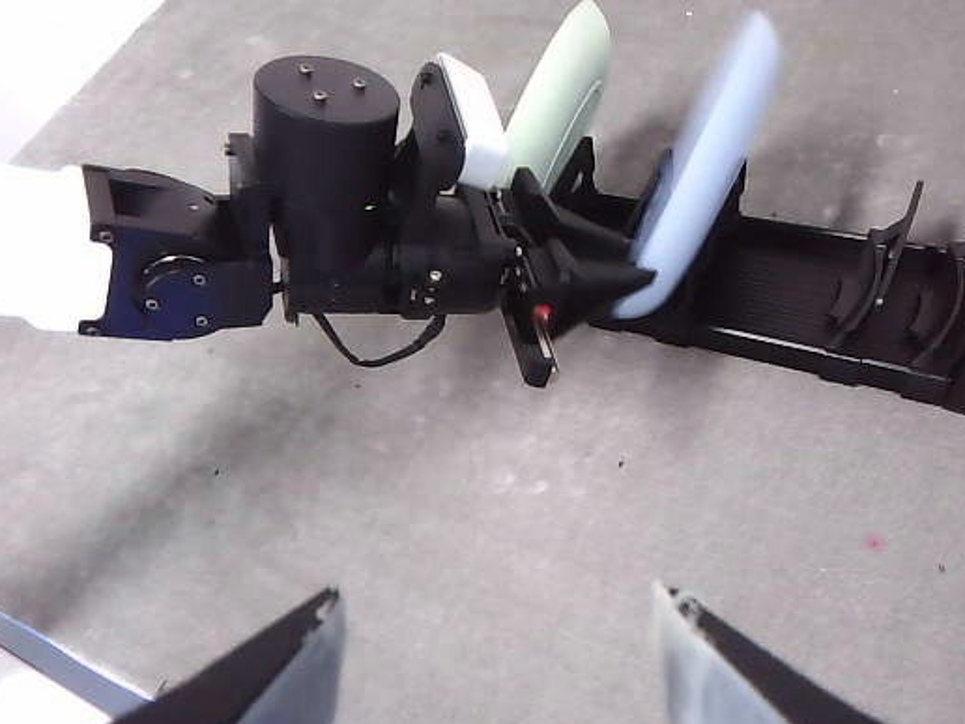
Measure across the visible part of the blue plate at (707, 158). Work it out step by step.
True span ≈ 3.9 cm
Opposite edges: (668, 157), (730, 186)
Span in pixels = √((730 - 668)² + (186 - 157)²) = 68 px
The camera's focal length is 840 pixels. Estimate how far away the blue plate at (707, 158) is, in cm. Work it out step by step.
Distance = focal length × true span / span in pixels = 840 × 3.9 / 68 = 48.2 cm
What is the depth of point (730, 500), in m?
0.524
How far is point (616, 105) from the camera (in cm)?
73.6
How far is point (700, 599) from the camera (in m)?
0.496
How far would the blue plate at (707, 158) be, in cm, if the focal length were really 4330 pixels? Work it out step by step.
Distance = focal length × true span / span in pixels = 4330 × 3.9 / 68 = 248.3 cm
